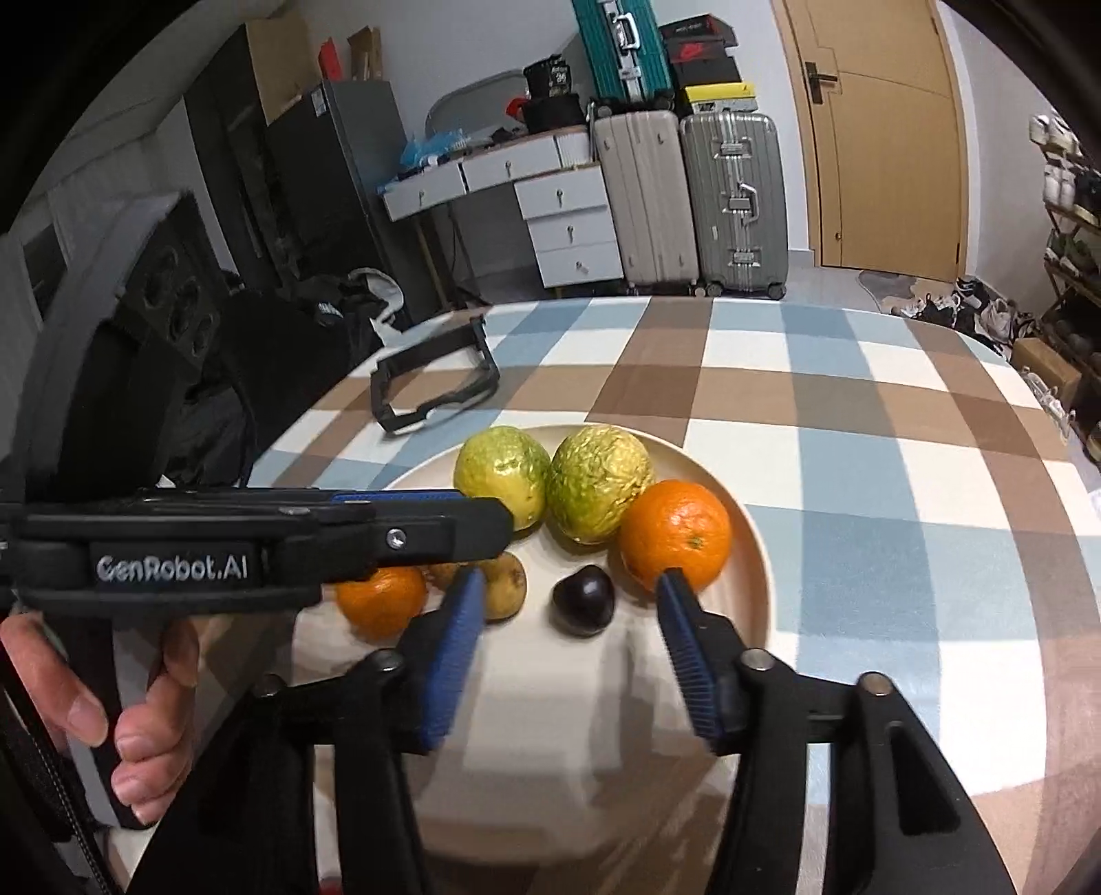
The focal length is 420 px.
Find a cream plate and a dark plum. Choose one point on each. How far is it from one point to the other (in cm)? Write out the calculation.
Cream plate: pixel (754, 551), depth ≈ 13.9 cm
Dark plum: pixel (583, 597), depth ≈ 14.5 cm
Difference across the image ≈ 6.3 cm
Depth difference = 14.5 - 13.9 = 0.6 cm
Distance = sqrt(difference across the image^2 + depth difference^2) = sqrt(6.3^2 + 0.6^2) = 6.3 cm
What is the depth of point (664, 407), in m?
0.26
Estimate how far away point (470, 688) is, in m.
0.15
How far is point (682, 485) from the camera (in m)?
0.15
